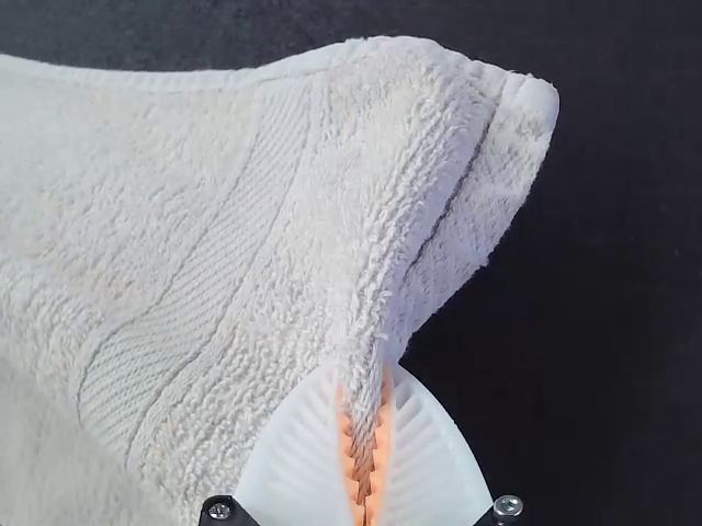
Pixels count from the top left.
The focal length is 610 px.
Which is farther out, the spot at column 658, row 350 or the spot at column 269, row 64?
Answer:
The spot at column 269, row 64
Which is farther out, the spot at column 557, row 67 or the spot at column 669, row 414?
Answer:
The spot at column 557, row 67
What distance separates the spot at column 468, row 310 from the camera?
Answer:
Around 0.17 meters
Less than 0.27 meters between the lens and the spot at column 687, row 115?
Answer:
Yep
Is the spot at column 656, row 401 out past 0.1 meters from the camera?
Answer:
Yep
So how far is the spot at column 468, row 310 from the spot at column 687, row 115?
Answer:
Around 0.10 meters
